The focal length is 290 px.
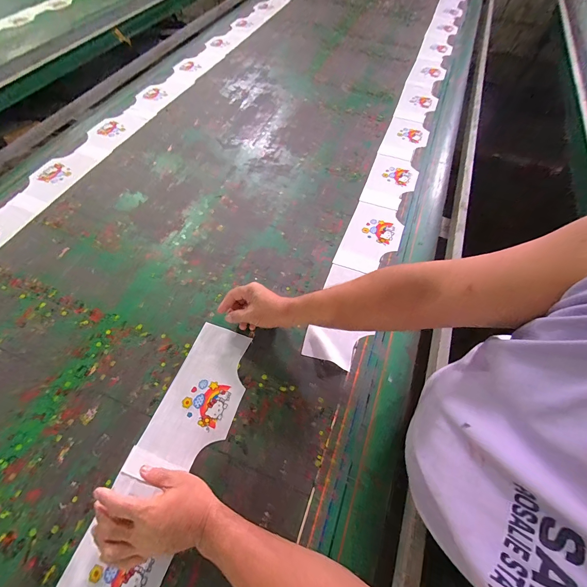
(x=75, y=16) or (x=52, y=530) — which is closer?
(x=52, y=530)

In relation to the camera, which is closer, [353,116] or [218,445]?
[218,445]

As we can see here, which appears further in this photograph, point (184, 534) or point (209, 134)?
point (209, 134)

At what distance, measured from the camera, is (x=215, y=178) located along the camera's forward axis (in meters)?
0.836

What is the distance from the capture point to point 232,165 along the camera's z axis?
2.897ft

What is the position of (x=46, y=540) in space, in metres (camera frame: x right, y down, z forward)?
(-0.364, 0.363, 0.427)

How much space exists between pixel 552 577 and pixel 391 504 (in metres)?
0.293

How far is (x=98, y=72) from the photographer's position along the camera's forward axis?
1473 millimetres

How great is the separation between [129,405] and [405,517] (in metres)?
0.496

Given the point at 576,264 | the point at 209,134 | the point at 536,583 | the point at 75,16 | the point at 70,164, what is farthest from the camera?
the point at 75,16

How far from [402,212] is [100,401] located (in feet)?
2.661

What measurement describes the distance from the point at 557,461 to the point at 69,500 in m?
0.629

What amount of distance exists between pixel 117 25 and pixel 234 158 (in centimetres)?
118.5

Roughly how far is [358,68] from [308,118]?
44.6cm

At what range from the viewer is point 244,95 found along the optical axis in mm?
1072

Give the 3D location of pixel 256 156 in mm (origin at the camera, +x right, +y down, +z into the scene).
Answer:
(-114, -423, 910)

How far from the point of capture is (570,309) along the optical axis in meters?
0.251

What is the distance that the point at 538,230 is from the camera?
3.401ft

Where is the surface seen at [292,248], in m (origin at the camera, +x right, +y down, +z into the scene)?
(-0.002, -0.108, 0.717)

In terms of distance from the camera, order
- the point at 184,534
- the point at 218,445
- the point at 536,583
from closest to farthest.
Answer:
the point at 536,583
the point at 184,534
the point at 218,445

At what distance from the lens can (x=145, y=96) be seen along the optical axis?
3.438ft

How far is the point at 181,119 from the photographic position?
3.178ft

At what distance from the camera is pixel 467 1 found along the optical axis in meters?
1.600
